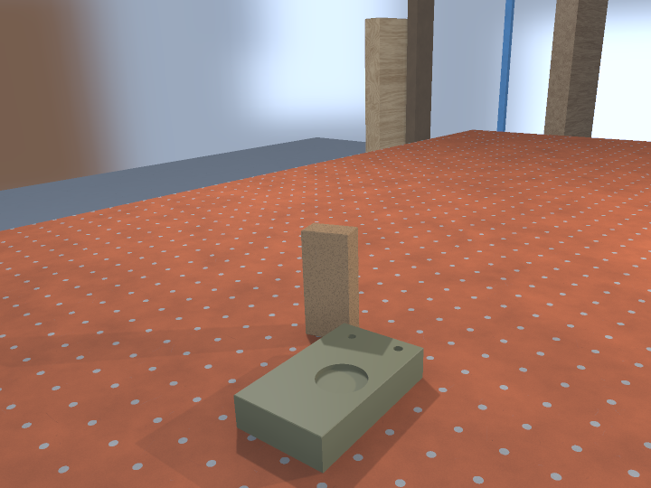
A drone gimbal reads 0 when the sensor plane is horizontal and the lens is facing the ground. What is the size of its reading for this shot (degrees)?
71
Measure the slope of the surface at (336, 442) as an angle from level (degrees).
90
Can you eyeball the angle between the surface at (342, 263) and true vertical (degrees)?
0
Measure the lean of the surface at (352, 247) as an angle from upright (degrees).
0
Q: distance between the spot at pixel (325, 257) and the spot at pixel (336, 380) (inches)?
5
